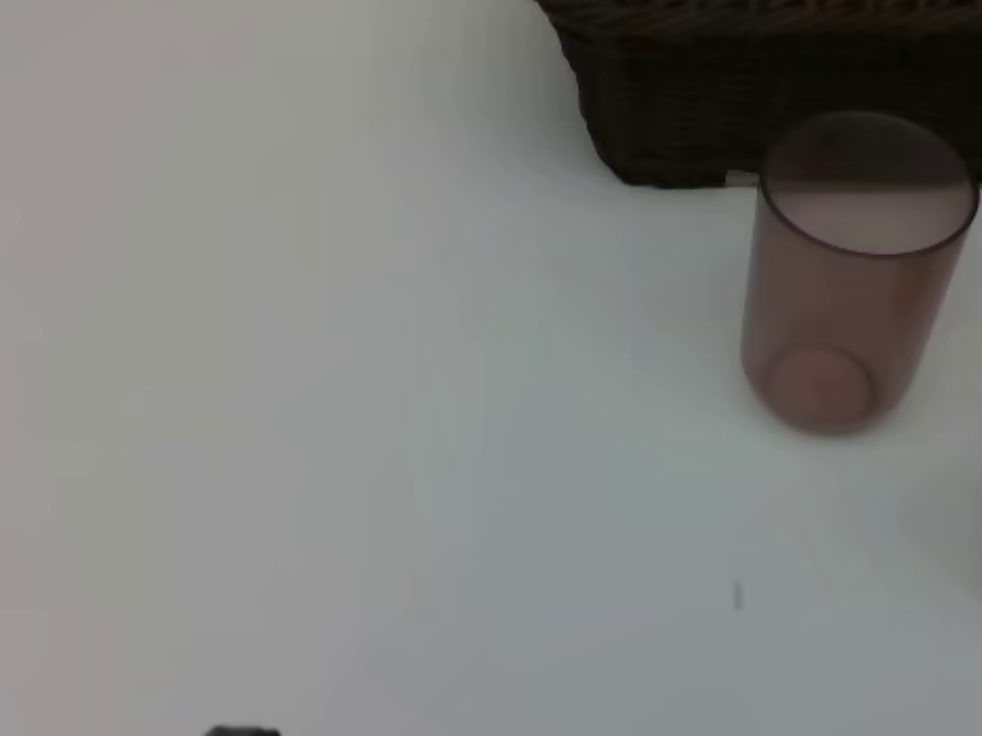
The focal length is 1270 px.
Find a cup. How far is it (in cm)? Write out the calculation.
Position in the image: (867, 200)
Endpoints: (782, 416), (896, 118)
Span in pixels = √((896 - 782)² + (416 - 118)²) = 319 px
True span ≈ 11.0 cm
Depth = focal length × true span / span in pixels = 1270 × 11.0 / 319 = 43.8 cm
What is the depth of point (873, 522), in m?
0.440
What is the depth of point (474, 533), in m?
0.427
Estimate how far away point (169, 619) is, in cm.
39.9
